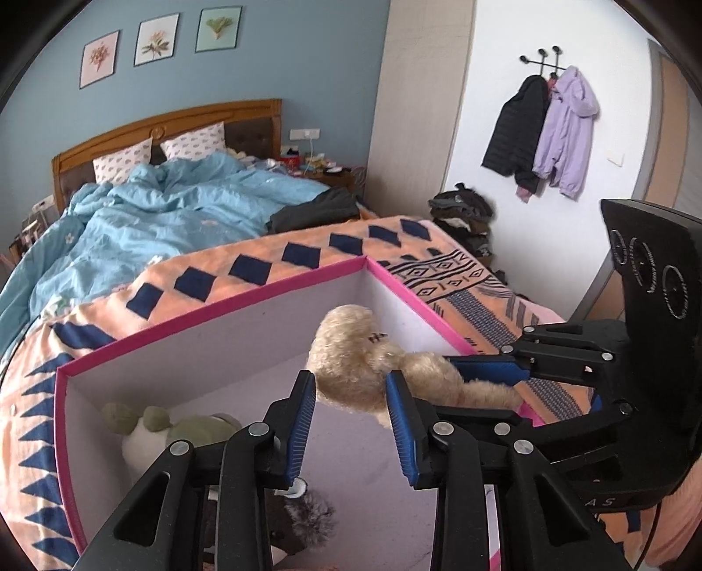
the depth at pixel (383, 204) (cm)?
~219 cm
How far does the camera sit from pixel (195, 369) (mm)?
~198 mm
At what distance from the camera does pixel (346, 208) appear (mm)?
~684 mm
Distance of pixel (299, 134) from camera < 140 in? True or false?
true
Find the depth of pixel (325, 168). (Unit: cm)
~183 cm
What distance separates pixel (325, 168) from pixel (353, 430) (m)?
~2.00 m
